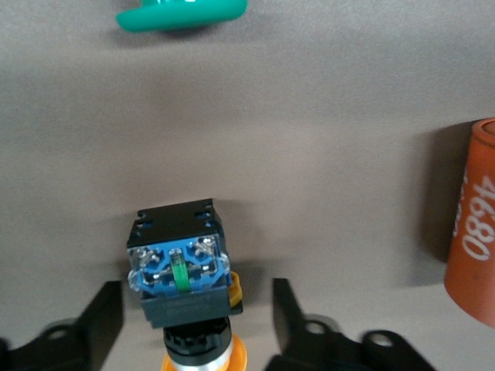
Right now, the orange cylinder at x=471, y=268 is 4.7 in from the gripper tips.
